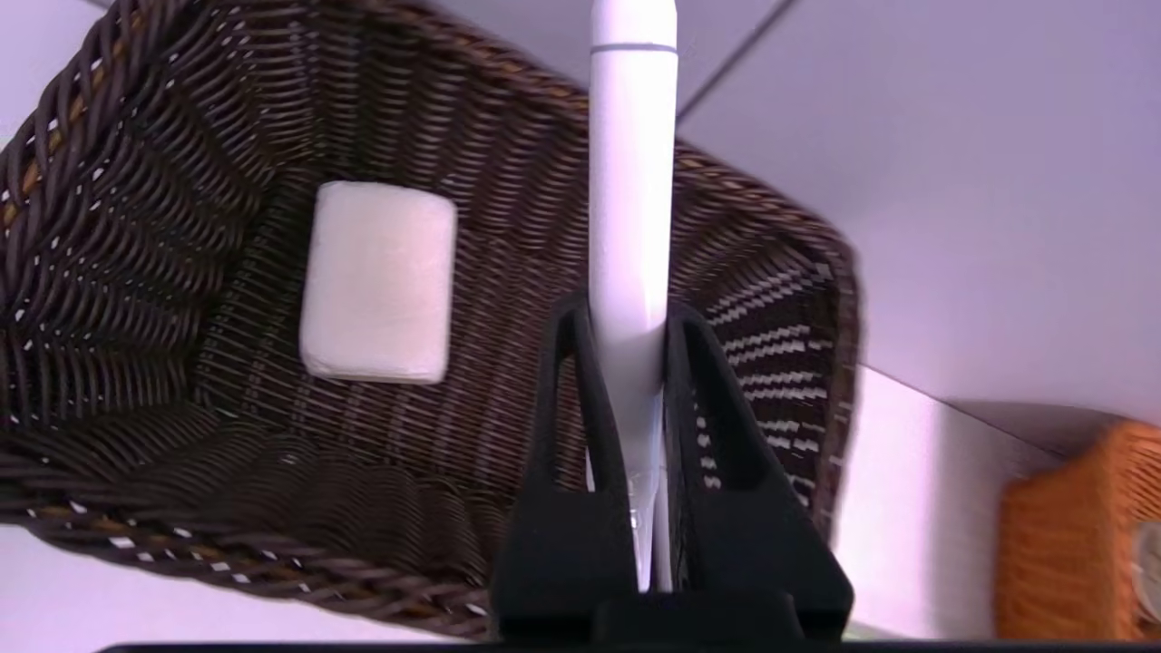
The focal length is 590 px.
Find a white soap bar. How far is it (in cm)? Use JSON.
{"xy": [376, 302], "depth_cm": 27.8}
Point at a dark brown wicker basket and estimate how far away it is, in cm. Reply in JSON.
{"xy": [239, 474], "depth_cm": 20.3}
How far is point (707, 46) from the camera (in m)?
0.21
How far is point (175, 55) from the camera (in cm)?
19.5
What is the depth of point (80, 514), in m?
0.15
